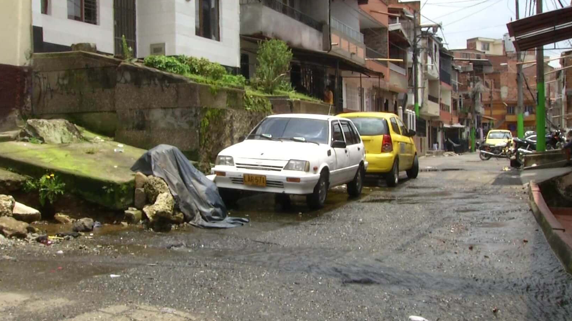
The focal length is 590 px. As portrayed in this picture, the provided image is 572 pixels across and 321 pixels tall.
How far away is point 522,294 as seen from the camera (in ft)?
17.2

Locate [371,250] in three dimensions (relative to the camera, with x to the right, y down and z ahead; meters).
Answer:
(0.99, 1.06, 6.88)

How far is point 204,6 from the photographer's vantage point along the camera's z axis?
17940 millimetres

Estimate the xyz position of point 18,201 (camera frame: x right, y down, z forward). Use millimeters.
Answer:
(-3713, 574, 8148)

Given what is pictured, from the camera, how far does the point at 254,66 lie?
75.7ft

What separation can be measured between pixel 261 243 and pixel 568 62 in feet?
156

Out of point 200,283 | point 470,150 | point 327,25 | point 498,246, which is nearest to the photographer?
point 200,283

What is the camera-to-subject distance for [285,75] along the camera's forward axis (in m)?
18.8

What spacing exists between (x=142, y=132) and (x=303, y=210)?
386cm

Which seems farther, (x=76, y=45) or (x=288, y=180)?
(x=76, y=45)

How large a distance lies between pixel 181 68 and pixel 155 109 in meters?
1.47

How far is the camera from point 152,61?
495 inches

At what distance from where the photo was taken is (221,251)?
264 inches

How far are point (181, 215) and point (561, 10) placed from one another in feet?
31.8

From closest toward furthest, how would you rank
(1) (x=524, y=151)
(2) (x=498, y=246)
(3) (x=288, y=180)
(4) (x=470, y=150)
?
(2) (x=498, y=246) → (3) (x=288, y=180) → (1) (x=524, y=151) → (4) (x=470, y=150)

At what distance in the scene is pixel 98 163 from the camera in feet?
29.9

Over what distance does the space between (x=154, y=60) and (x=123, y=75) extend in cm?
103

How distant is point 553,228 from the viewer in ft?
24.2

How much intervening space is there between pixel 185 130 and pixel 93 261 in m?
5.78

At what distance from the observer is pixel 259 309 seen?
4.55 meters

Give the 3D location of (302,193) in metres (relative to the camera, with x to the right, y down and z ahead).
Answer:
(0.26, 0.53, 9.42)

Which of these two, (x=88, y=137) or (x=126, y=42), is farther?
(x=126, y=42)

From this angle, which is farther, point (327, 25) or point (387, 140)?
point (327, 25)
